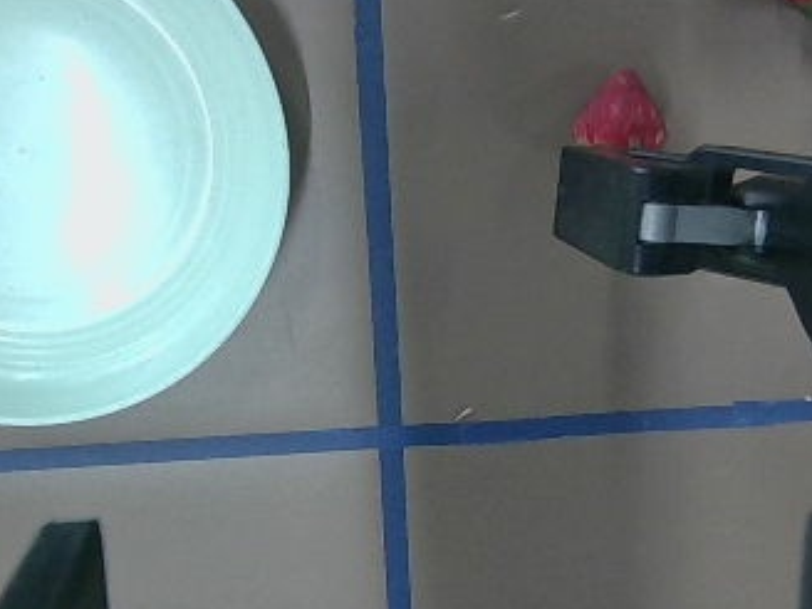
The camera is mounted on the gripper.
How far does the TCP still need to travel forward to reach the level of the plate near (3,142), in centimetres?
Around 26.8 centimetres.
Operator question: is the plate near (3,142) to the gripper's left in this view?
Yep.
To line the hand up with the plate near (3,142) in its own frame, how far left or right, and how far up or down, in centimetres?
15.0 centimetres left; 2.6 centimetres up.
